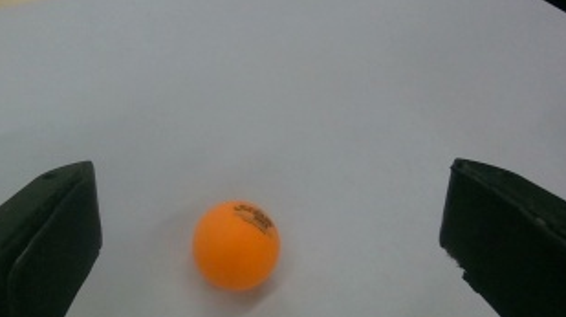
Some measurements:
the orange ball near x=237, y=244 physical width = 3.8 centimeters
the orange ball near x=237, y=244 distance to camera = 16.7 centimeters
